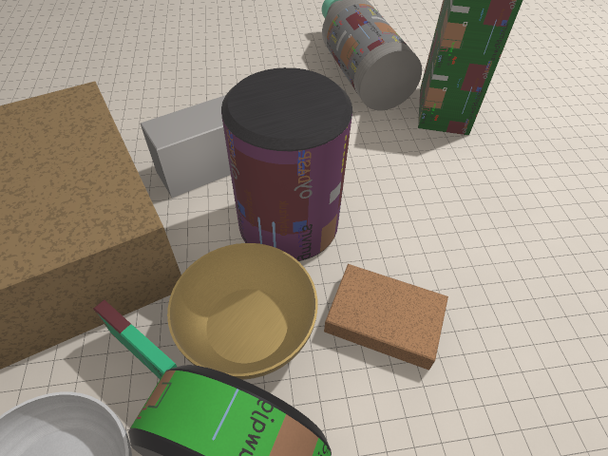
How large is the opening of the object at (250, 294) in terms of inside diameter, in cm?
8.4
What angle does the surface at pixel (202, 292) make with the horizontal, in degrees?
49
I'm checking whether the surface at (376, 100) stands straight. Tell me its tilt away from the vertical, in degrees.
0
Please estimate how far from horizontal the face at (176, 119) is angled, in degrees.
0
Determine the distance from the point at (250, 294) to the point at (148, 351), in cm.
7.8
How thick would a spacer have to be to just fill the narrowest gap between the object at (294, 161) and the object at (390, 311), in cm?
2.4
